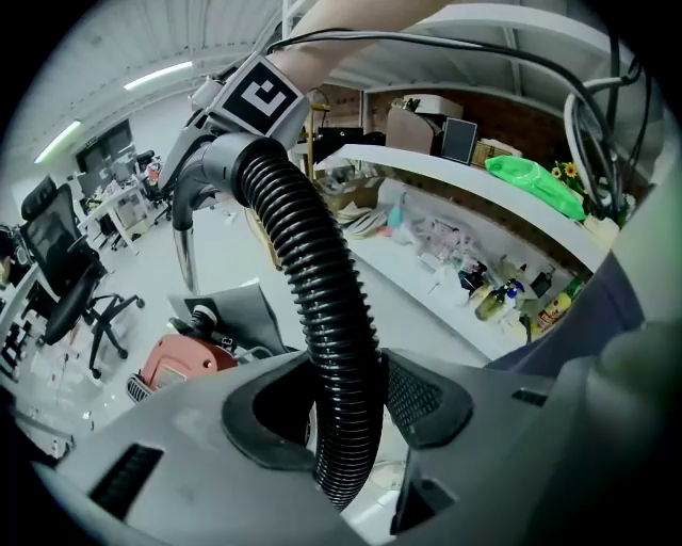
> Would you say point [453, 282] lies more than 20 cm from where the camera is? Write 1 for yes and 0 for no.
1
